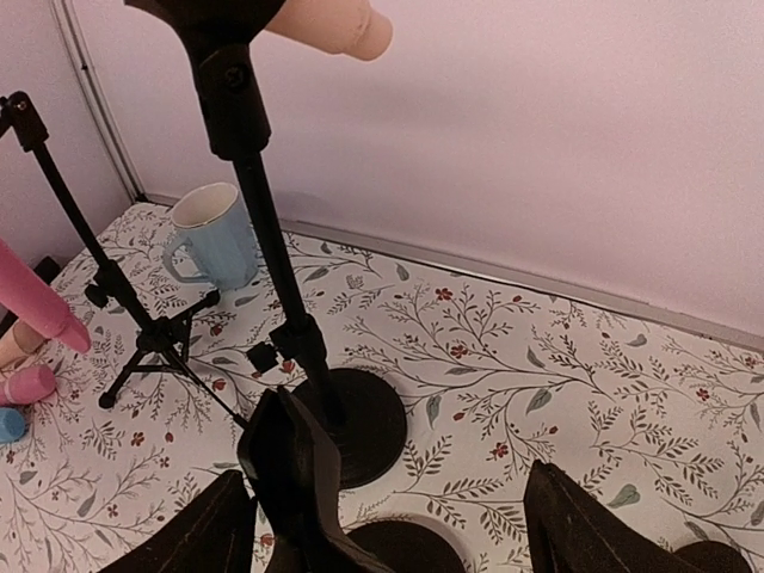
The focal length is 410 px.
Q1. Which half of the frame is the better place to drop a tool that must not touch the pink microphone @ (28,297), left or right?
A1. right

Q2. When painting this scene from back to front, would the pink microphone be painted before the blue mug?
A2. no

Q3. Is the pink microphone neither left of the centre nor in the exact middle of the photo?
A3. no

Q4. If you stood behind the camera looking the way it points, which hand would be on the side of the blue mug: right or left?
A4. left

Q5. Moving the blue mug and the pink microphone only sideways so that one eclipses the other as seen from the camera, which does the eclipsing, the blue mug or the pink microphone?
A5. the pink microphone

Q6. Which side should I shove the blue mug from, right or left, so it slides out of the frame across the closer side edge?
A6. right

